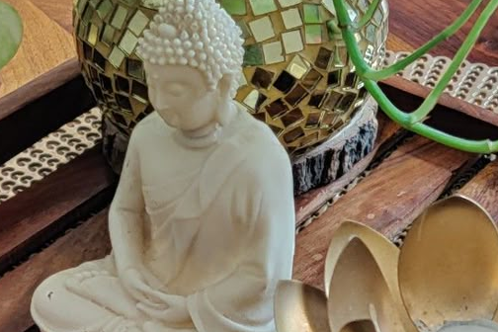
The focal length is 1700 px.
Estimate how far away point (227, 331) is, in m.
0.606
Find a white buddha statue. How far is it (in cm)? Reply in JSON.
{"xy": [182, 239], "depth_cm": 61.3}
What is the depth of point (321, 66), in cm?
66.0
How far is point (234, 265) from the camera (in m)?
0.609
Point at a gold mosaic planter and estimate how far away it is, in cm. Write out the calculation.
Pixel: (271, 38)
Edge pixels: (76, 35), (382, 51)
Size in pixels = √((382 - 76)² + (51 - 35)²) = 306 px
Real size ≈ 11.9 cm
Depth = focal length × real size / size in pixels = 1700 × 11.9 / 306 = 66.1 cm
